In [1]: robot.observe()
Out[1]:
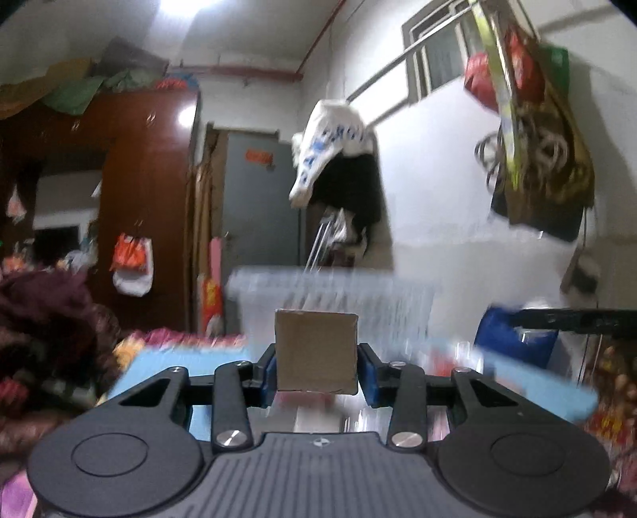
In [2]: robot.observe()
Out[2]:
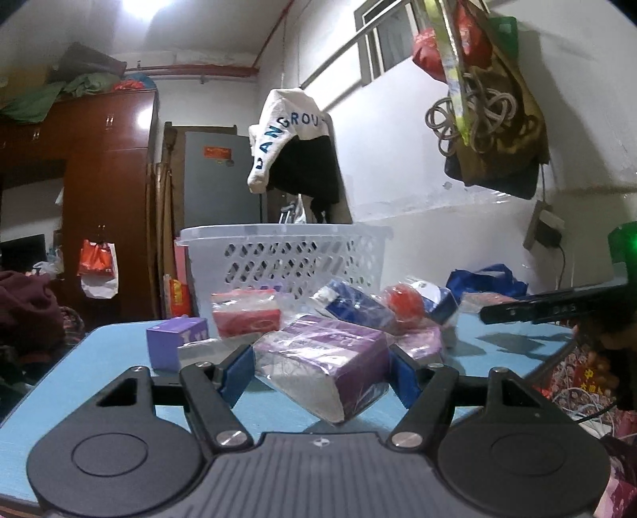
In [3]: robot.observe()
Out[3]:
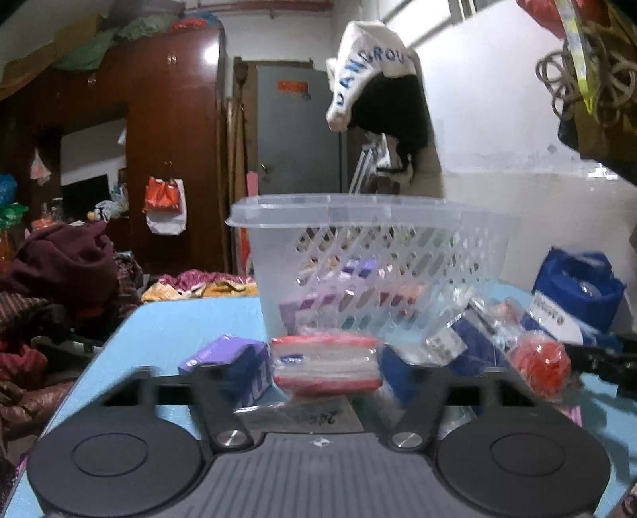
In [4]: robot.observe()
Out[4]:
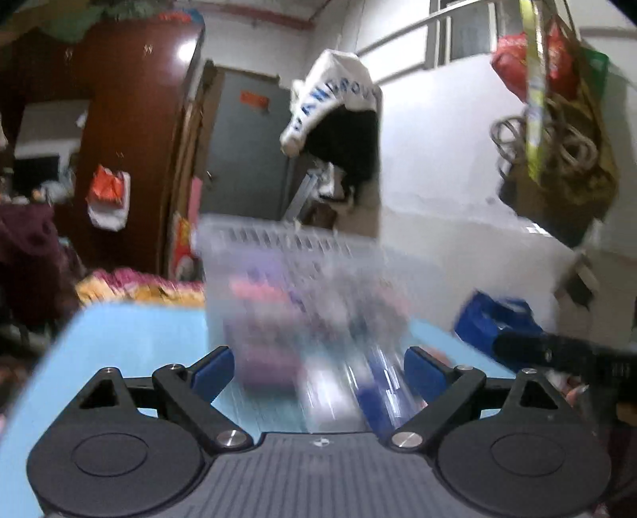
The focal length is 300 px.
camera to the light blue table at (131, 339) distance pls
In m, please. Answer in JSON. {"estimate_m": 0.27}
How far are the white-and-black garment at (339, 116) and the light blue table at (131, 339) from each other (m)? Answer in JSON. {"estimate_m": 1.30}
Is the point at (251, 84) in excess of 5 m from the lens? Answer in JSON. {"estimate": false}
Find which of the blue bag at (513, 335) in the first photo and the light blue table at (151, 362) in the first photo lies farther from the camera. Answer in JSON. {"estimate": "blue bag"}
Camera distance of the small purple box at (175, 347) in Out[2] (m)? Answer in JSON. {"estimate_m": 0.22}
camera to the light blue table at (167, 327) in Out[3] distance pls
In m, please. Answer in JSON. {"estimate_m": 0.29}
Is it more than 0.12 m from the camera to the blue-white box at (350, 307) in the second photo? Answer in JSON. {"estimate": true}
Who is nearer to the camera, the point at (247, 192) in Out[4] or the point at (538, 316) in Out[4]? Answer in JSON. {"estimate": "point at (538, 316) in Out[4]"}
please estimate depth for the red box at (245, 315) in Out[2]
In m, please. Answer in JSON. {"estimate_m": 0.22}
